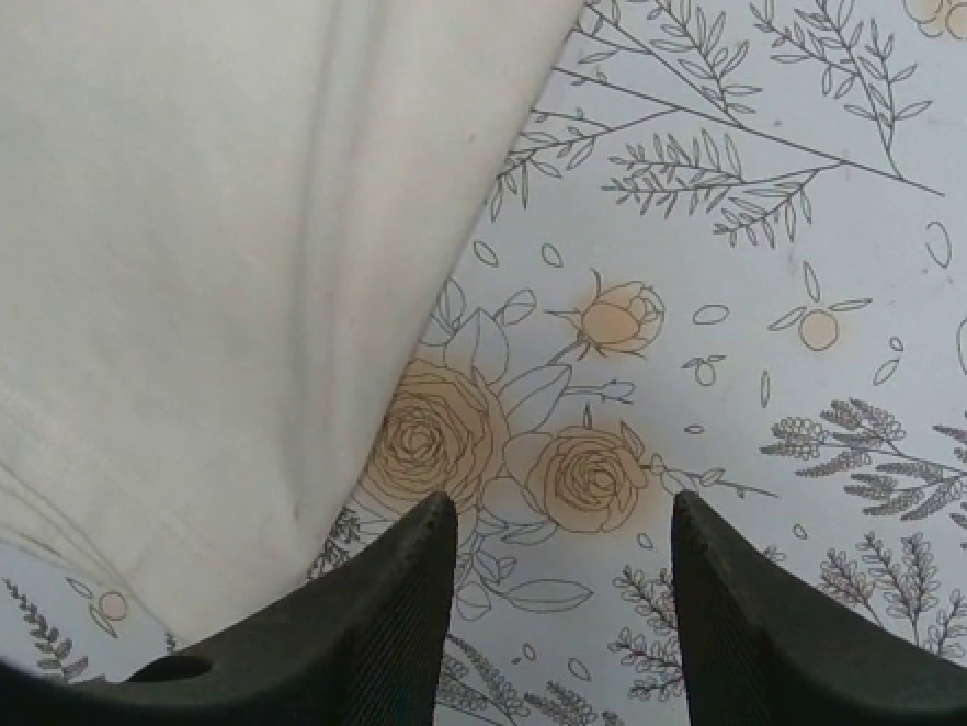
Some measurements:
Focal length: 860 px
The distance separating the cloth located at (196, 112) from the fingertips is 13.0 cm.
